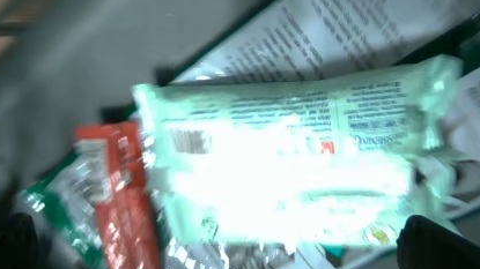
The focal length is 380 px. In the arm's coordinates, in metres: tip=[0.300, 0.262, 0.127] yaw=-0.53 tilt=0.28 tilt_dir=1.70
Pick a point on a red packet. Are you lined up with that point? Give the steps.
Red packet: at (108, 143)
Going straight down, the gripper lands at: (241, 140)
Offset right in the image ≈ -0.072 m
Offset up in the image ≈ -0.012 m
Image right, in the arm's axes = (cos(yaw), sin(yaw)) = (cos(-0.53), sin(-0.53)) = (0.863, -0.506)
Image up, in the arm's axes = (-sin(yaw), cos(yaw)) = (0.506, 0.863)
Move = offset right * image right + offset up * image up = -0.072 * (0.863, -0.506) + (-0.012) * (0.506, 0.863) = (-0.068, 0.026) m
Target = tip + move = (0.300, 0.262) + (-0.068, 0.026) = (0.232, 0.288) m
Length of the move = sqrt((-0.068)^2 + 0.026^2) = 0.073 m
Lined up (within 0.02 m)? 0.073 >= 0.02, so no
